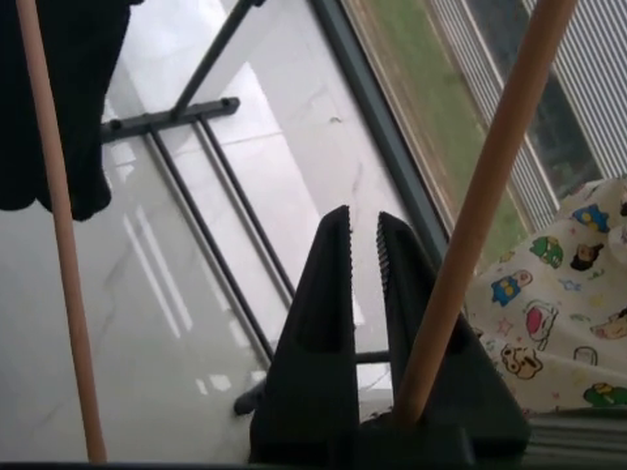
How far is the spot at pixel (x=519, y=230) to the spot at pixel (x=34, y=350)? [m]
Approximately 1.27 m.
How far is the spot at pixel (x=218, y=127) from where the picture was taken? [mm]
Approximately 1121 mm.
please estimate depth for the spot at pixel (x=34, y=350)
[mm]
Approximately 793 mm.
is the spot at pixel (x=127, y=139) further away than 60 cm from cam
Yes.
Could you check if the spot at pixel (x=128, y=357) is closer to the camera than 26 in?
No.
